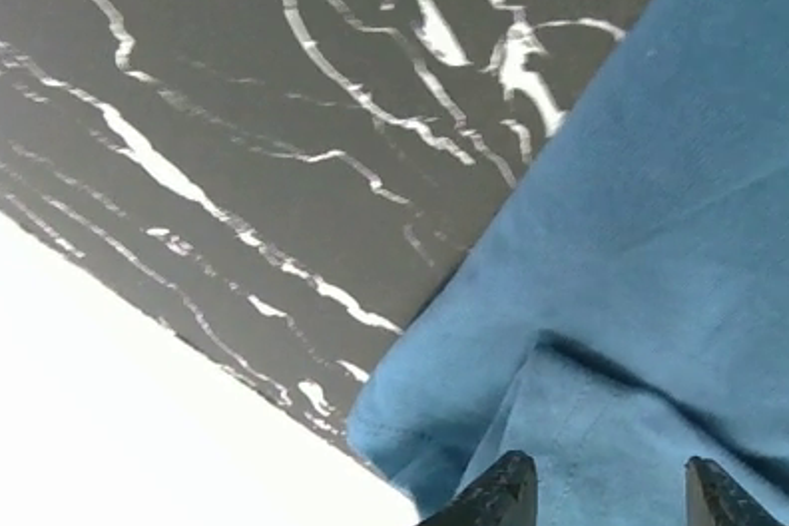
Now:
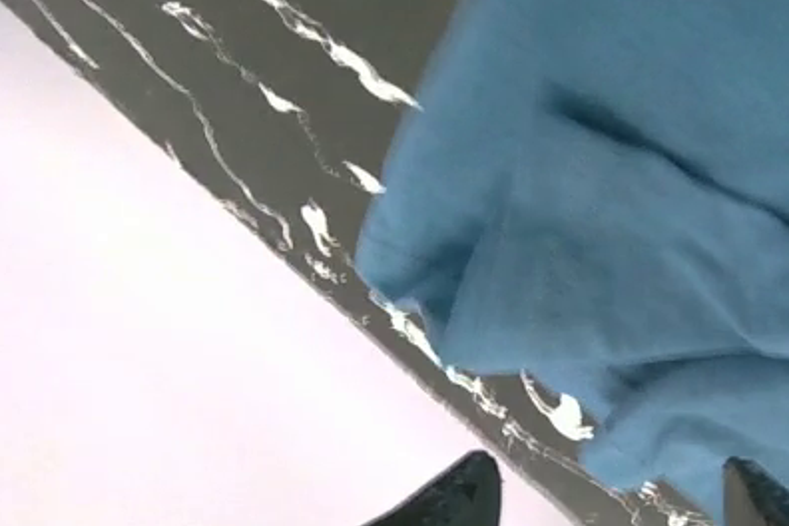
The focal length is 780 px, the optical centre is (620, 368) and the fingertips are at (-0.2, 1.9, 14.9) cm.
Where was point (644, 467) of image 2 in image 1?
out of view
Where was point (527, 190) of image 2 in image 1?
[523, 416]
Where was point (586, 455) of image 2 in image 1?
out of view
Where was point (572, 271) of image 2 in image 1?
[567, 485]
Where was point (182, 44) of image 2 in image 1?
[168, 257]
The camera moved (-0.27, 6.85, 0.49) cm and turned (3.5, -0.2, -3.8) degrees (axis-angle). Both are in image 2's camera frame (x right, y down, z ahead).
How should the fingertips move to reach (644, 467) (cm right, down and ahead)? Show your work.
Same point in image 1: out of view, so can't triangulate
Depth ≈ 24.0 cm
Right of the camera = (x − centre x) × depth ÷ focal length = (644 − 620) × 24.0 ÷ 780 = 0.7 cm
Down from the camera = (y − centre y) × depth ÷ focal length = (467 − 368) × 24.0 ÷ 780 = 3.0 cm
From the fingertips = (right, down, depth) − fingertips = (0.7, 3.0, 24.0) − (-0.2, 1.9, 14.9) = (0.9, 1.1, 9.1) cm
Is that point where the fingertips would close? no
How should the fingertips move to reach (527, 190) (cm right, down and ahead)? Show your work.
Same point in image 1: (523, 416)
Lens distortion: small
Corrected for the turn = (523, 416) rotated by (-3.5, 0.2, 3.8) degrees = (521, 458)
Parallax in y = 458 − 190 = 268 px
Pixels from centre = 458 − 368 = 90 px
Depth = (focal length × move down − pixels from centre × move ahead) ÷ parallax = (780 × 6.85 − 90 × 0.49) ÷ 268 = (5343 − 44.1) ÷ 268 = 5298.9 ÷ 268 = 19.8 cm
Right of the camera = (x − centre x) × depth ÷ focal length = (527 − 620) × 19.8 ÷ 780 = -2.4 cm
Down from the camera = (y − centre y) × depth ÷ focal length = (190 − 368) × 19.8 ÷ 780 = -4.5 cm
From the fingertips = (right, down, depth) − fingertips = (-2.4, -4.5, 19.8) − (-0.2, 1.9, 14.9) = (-2.2, -6.4, 4.9) cm
Is that point where the fingertips would close? no
